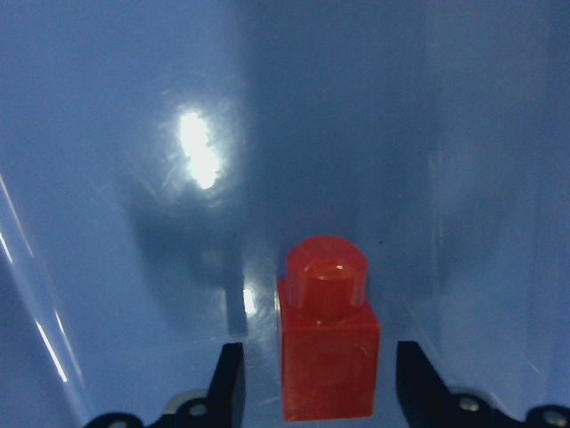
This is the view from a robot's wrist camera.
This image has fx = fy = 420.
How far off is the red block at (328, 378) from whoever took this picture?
15.4 cm from the camera.

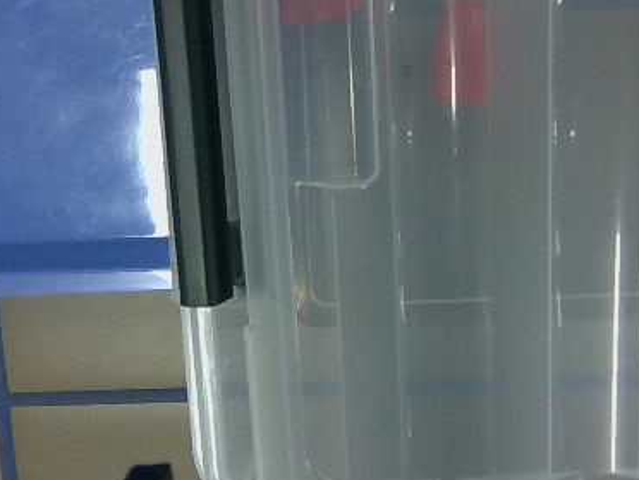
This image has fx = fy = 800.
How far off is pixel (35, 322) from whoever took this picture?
52.3 cm from the camera.

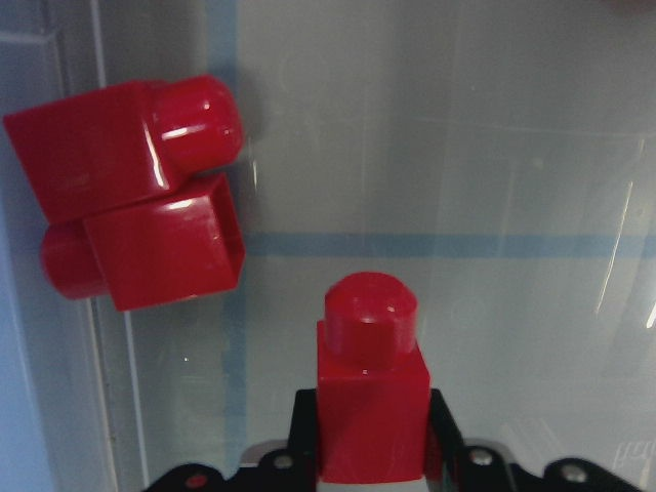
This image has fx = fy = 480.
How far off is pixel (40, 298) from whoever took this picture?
17.0 cm from the camera.

